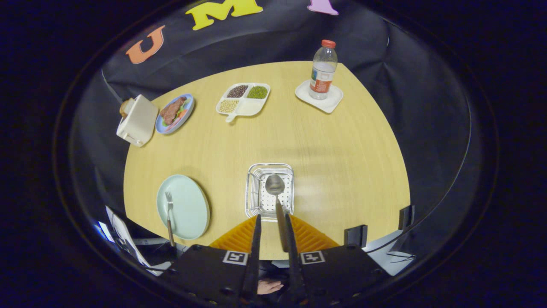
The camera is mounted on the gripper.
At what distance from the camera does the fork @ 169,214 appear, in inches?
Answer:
Depth: 11.2 inches.
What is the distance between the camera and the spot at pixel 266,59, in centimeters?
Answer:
Somewhere near 57.2 centimeters.
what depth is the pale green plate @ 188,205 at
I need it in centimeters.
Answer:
Somewhere near 29.7 centimeters.
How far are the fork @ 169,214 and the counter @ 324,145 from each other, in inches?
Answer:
20.1 inches or so.
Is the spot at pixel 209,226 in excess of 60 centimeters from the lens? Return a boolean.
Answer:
false
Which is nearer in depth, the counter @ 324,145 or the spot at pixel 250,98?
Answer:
Pretty sure it's the counter @ 324,145.
